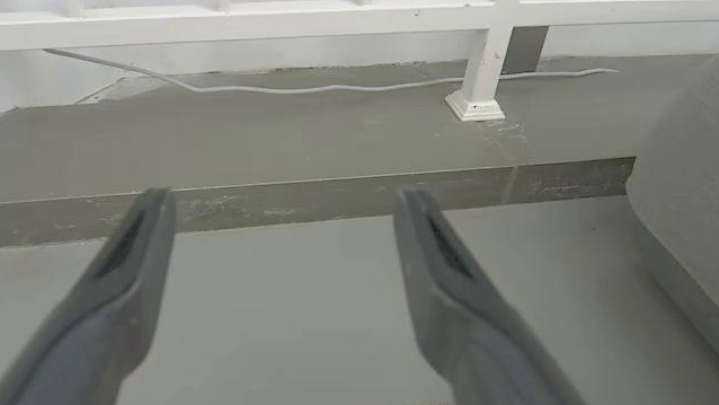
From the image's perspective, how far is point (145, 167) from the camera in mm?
731

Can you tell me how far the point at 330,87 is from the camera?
938 mm

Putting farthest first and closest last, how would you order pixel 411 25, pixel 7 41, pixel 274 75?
pixel 274 75
pixel 411 25
pixel 7 41

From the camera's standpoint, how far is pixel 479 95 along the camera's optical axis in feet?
2.942

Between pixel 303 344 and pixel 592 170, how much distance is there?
19.79 inches

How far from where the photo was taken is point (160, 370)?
1.906 ft

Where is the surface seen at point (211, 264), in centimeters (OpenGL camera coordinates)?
(-19.3, -8.1, -70.8)

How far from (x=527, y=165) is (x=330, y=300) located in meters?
0.349

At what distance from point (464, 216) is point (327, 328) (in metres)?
0.286

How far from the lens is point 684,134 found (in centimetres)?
63.5

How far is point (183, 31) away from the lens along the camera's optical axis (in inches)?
27.28

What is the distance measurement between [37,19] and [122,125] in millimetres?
208

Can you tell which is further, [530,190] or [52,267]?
[530,190]

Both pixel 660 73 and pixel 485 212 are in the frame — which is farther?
pixel 660 73

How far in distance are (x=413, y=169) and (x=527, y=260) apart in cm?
19.1

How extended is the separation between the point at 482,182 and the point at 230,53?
491 mm

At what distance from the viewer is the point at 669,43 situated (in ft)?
3.850

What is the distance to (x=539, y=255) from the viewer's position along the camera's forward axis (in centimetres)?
79.0

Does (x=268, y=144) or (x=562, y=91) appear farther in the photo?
(x=562, y=91)

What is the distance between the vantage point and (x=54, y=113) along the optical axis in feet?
2.675

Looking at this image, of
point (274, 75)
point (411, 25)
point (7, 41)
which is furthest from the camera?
point (274, 75)

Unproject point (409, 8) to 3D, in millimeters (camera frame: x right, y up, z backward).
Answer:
(68, 266, -764)

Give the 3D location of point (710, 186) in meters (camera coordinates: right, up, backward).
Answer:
(0.344, 0.017, -0.603)
